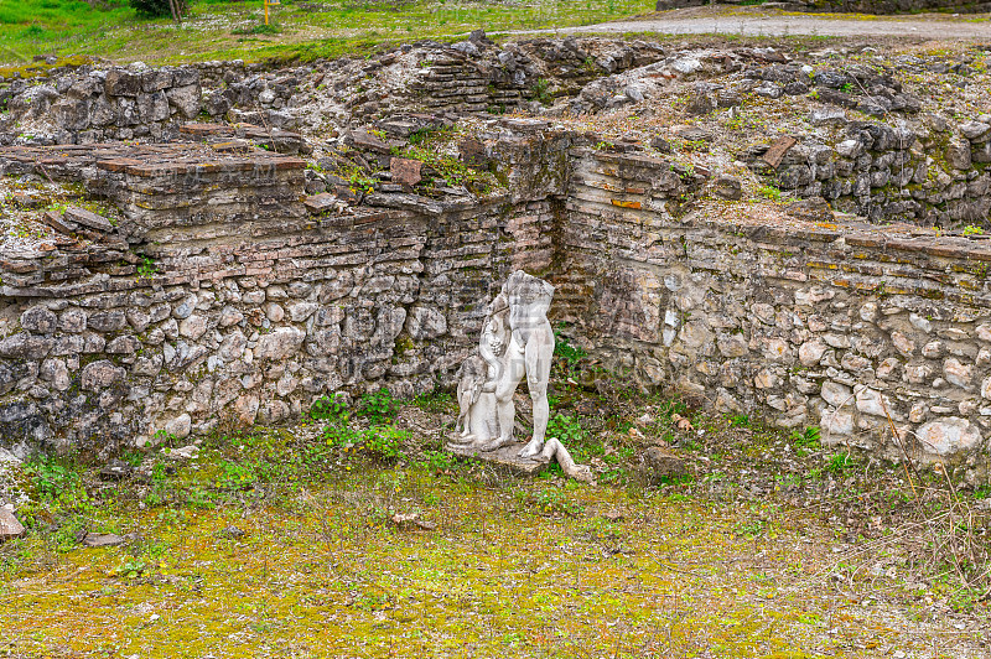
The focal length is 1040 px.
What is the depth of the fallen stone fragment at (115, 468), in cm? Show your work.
Edges: (100, 470), (130, 470)
True span ~ 23.9 cm
Span in pixels = 130 - 100 = 30 px
Distance = focal length * true span / span in pixels = 1040 * 23.9 / 30 = 828.5 cm
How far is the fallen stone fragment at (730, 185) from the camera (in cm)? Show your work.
Edges: (715, 187), (741, 187)
True span ~ 26.6 cm
Span in pixels = 741 - 715 = 26 px
Distance = focal length * true span / span in pixels = 1040 * 26.6 / 26 = 1064.0 cm
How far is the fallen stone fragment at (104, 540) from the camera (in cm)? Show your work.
Edges: (83, 539), (125, 539)
True span ~ 30.3 cm
Span in pixels = 125 - 83 = 42 px
Distance = focal length * true span / span in pixels = 1040 * 30.3 / 42 = 750.3 cm
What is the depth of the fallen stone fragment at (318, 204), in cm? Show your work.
Edges: (305, 206), (336, 199)
True span ~ 29.5 cm
Span in pixels = sqrt((336 - 305)**2 + (206 - 199)**2) = 32 px
Distance = focal length * true span / span in pixels = 1040 * 29.5 / 32 = 958.8 cm
